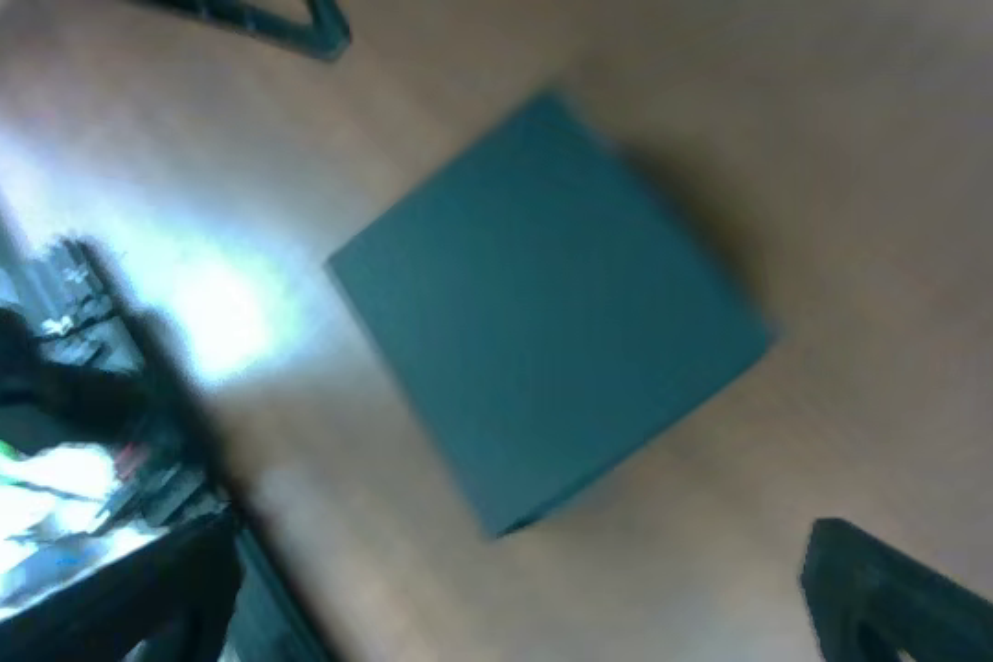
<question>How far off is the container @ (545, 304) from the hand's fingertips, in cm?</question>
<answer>24.3</answer>
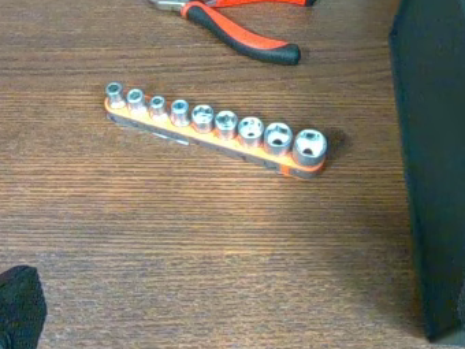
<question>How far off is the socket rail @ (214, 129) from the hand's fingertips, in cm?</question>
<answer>14.2</answer>
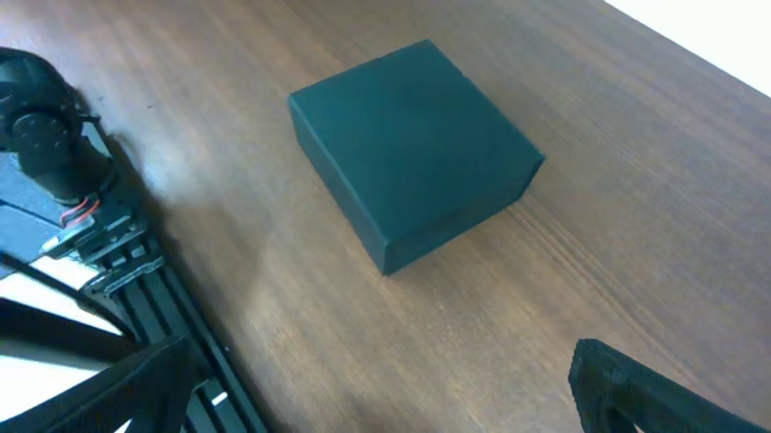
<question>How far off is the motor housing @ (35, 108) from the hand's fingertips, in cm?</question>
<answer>38.2</answer>
